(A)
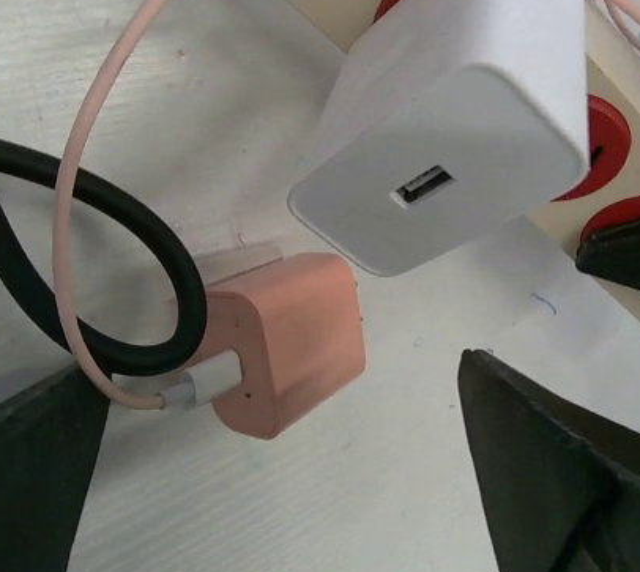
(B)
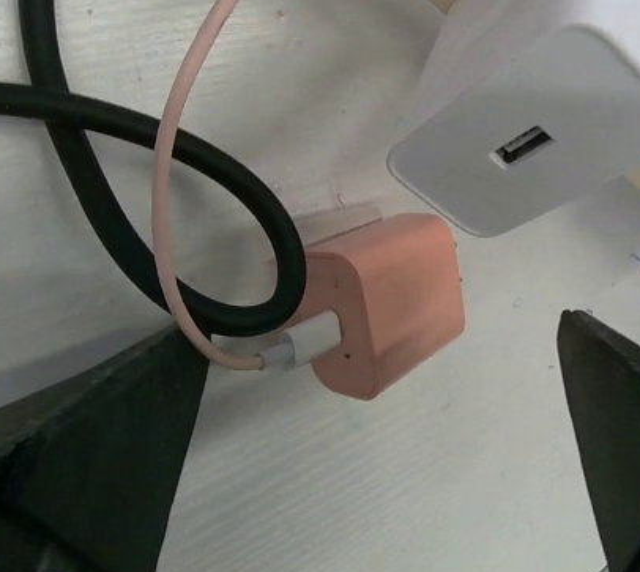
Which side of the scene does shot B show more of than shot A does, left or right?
left
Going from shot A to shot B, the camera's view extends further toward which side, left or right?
left
